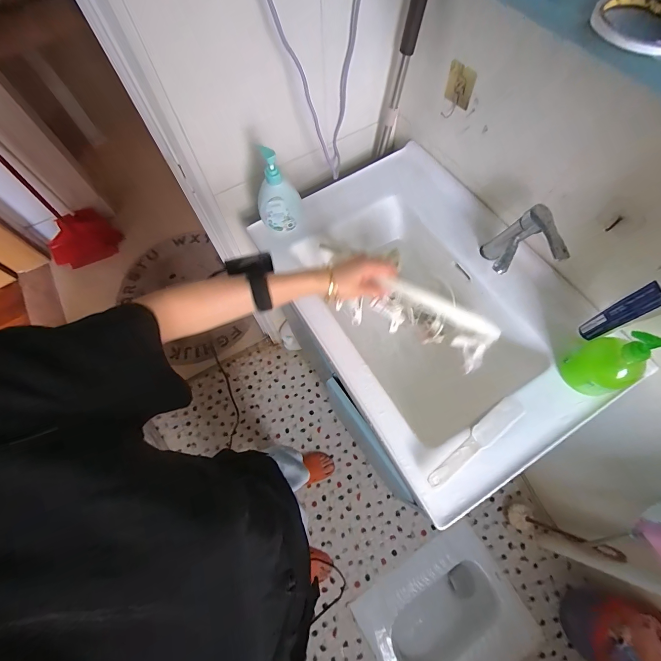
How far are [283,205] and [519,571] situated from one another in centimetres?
141.3

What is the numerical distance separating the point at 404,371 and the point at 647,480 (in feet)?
1.973

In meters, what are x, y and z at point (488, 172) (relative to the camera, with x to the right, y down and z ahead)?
(0.334, -0.335, 0.682)

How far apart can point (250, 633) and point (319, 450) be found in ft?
3.566

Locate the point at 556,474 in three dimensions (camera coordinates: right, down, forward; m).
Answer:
(0.643, 0.408, 0.917)

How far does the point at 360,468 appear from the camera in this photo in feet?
4.179

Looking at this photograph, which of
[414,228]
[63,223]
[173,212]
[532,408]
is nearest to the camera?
[532,408]

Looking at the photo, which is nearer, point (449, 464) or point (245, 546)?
point (245, 546)

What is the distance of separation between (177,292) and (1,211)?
1844 millimetres

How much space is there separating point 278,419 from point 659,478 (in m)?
1.148

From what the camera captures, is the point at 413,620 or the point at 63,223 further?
the point at 63,223

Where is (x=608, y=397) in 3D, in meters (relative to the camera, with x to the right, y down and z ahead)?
(0.476, 0.115, 0.551)

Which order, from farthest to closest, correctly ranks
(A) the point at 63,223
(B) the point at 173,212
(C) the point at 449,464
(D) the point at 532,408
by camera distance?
1. (B) the point at 173,212
2. (A) the point at 63,223
3. (D) the point at 532,408
4. (C) the point at 449,464

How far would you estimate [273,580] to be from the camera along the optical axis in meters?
0.323

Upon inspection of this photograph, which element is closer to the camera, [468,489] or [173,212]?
[468,489]

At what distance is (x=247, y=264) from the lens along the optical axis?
1.531ft

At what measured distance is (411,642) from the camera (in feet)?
3.487

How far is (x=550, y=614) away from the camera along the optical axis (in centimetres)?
106.7

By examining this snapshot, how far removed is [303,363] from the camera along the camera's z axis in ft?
4.757

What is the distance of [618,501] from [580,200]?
0.750 meters

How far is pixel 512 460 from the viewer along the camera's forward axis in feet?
1.744

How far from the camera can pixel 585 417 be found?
550 millimetres

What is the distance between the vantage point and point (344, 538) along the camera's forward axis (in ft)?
3.899
